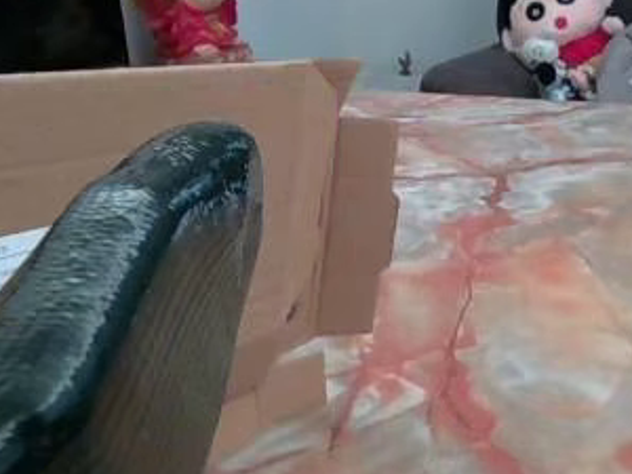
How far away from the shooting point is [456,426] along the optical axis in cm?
35.9

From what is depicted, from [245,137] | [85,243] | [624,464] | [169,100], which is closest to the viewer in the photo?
[85,243]

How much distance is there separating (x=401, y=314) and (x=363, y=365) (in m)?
0.05

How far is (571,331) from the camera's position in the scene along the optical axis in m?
0.42

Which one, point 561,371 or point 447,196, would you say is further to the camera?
point 447,196

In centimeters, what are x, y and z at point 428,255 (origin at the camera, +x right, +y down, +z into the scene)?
(7.1, 1.1, 53.0)

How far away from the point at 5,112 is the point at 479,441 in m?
0.22

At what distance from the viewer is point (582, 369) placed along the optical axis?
1.276 feet

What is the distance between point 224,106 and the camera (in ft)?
0.91

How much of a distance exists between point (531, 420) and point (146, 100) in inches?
8.27

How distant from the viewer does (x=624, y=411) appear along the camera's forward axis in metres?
0.35

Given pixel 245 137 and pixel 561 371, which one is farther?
pixel 561 371

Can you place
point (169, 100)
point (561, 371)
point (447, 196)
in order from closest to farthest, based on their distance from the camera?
point (169, 100) → point (561, 371) → point (447, 196)

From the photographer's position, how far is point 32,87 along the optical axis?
0.23m

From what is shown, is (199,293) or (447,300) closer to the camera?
(199,293)

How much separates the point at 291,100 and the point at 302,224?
0.05 metres

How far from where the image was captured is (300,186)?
315 millimetres

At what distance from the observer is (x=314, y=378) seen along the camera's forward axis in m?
0.37

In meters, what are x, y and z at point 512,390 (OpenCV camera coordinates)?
(0.088, 0.069, 0.379)

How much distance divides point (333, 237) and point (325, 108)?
0.177 feet

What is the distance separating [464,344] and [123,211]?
363 millimetres

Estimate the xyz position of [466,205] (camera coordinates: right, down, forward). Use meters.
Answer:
(0.109, -0.023, 0.610)

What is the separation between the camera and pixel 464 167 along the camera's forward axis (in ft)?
2.29
